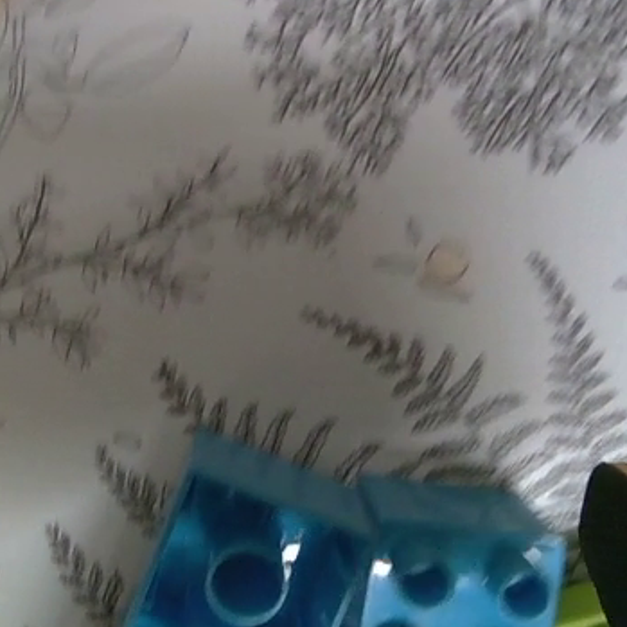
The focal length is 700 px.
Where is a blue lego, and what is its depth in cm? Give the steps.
Pixel: (261, 561)
Opposite edges: (157, 552), (339, 622)
Apparent size = √((339 - 157)² + (622 - 552)²) = 195 px
Physical size ≈ 3.1 cm
Depth = focal length · physical size / apparent size = 700 · 3.1 / 195 = 11.1 cm
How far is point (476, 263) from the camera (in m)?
0.130
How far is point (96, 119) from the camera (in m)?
0.128
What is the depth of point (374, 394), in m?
0.131
